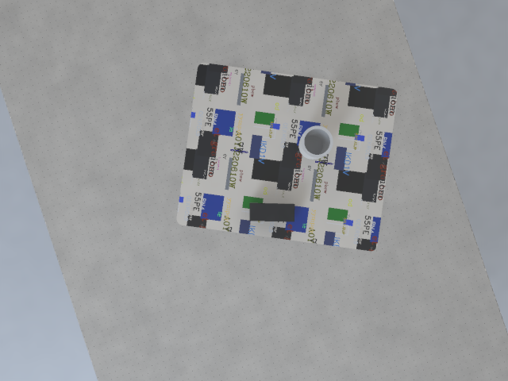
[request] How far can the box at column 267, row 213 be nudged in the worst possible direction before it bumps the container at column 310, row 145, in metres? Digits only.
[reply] 0.082
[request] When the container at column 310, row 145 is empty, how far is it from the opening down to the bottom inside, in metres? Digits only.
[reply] 0.059
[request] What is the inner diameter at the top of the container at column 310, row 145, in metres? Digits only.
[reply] 0.043
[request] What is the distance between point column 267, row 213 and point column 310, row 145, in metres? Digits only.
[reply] 0.145
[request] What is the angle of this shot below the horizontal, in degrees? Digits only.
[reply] 89
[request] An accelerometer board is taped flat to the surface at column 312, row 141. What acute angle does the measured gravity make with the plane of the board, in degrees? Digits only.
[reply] 90
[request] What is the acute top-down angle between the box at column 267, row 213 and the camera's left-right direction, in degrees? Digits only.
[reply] 1
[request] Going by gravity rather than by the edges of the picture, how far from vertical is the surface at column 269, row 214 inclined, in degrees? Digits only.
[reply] 90
